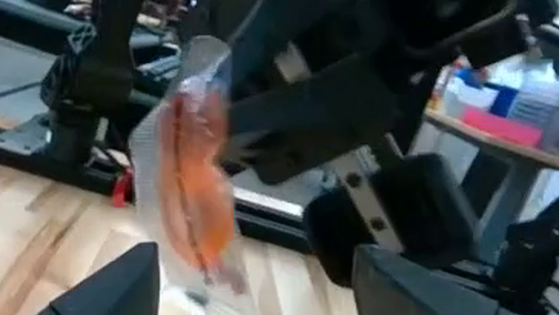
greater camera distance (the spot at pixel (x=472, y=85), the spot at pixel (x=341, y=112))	the spot at pixel (x=472, y=85)
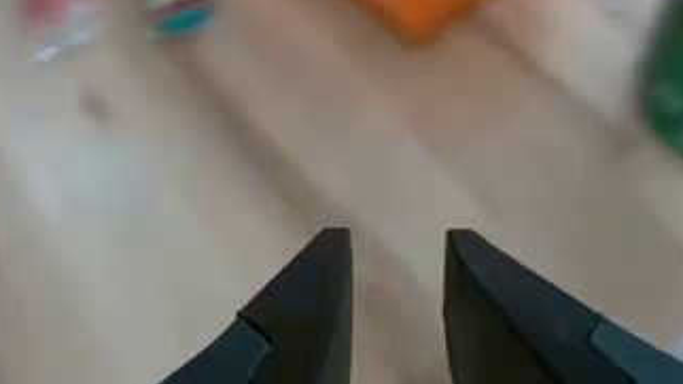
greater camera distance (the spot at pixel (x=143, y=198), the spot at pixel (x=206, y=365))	the spot at pixel (x=143, y=198)
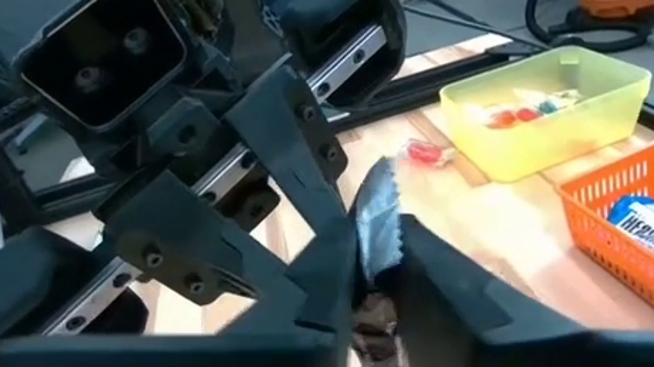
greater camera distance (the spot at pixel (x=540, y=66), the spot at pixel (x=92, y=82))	the spot at pixel (x=540, y=66)
